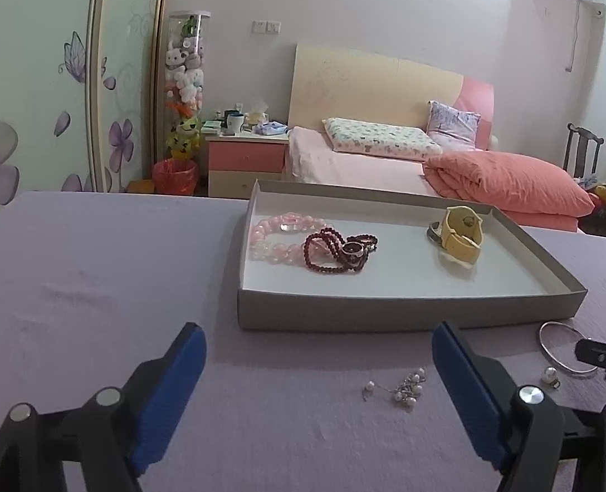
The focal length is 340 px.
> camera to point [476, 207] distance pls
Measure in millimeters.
426 mm
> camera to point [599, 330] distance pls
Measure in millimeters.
253 mm
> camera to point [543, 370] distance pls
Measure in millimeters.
207 mm
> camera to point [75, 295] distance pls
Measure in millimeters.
233 mm
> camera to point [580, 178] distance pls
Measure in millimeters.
1924 mm
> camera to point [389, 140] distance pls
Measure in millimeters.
1798 mm
